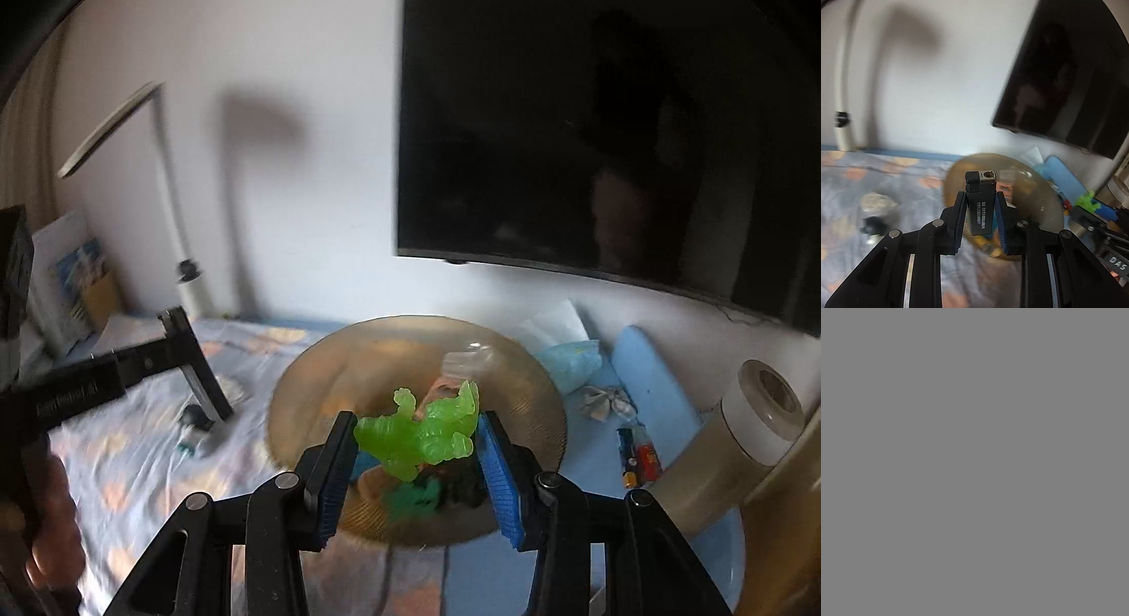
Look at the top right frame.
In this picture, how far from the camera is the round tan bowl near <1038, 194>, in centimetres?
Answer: 35.2
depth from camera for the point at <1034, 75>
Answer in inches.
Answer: 9.6
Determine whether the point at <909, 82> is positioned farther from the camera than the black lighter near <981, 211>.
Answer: Yep.
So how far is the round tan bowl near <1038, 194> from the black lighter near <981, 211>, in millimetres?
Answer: 295
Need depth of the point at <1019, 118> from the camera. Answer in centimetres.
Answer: 30.1
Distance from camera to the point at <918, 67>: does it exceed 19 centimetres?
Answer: Yep.
